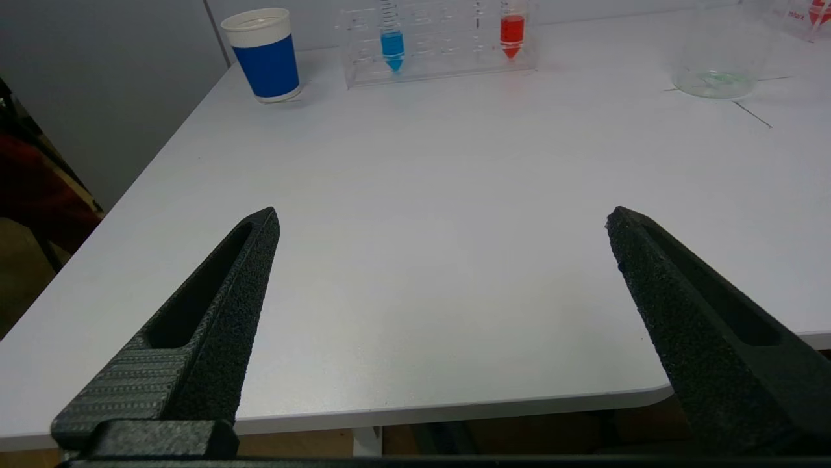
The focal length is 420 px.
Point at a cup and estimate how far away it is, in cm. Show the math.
Location: (258, 28)
Opposite edges: (238, 59), (294, 51)
Span in pixels = √((294 - 238)² + (59 - 51)²) = 57 px
Physical span ≈ 6.6 cm
Distance = focal length · physical span / span in pixels = 420 · 6.6 / 57 = 48.6 cm
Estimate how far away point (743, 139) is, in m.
0.36
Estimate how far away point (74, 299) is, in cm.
29.7
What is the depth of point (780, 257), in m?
0.26
